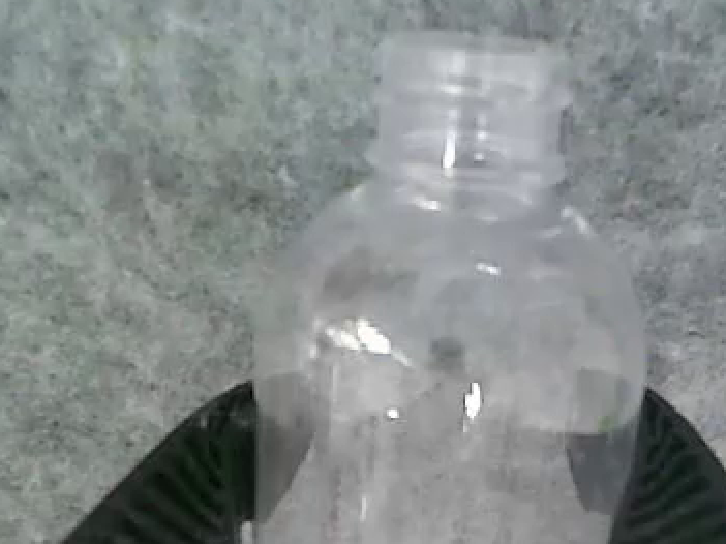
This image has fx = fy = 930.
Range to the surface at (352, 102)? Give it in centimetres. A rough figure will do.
Roughly 12 centimetres from the viewpoint.
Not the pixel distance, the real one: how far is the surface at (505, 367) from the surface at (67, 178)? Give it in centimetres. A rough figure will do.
Best guess: 6 centimetres.
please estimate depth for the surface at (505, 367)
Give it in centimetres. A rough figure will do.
The depth is 13 centimetres.
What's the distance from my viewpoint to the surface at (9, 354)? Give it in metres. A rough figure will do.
0.14 metres.
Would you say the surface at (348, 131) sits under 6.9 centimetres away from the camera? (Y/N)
N
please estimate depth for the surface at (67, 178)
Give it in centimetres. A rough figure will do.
Estimated at 13 centimetres.
